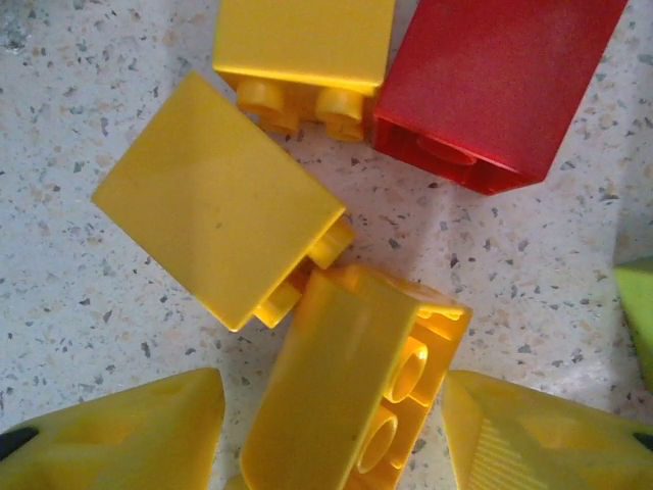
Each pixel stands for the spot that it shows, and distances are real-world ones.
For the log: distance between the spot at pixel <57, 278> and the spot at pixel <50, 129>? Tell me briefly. It's about 0.042 meters.
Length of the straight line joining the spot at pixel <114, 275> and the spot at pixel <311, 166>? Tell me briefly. Roughly 0.062 meters in a straight line.
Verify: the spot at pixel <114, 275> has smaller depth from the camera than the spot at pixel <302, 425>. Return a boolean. False
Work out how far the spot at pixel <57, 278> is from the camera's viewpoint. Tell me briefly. 0.111 meters or so.
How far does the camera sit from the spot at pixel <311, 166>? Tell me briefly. I'd estimate 0.102 meters.
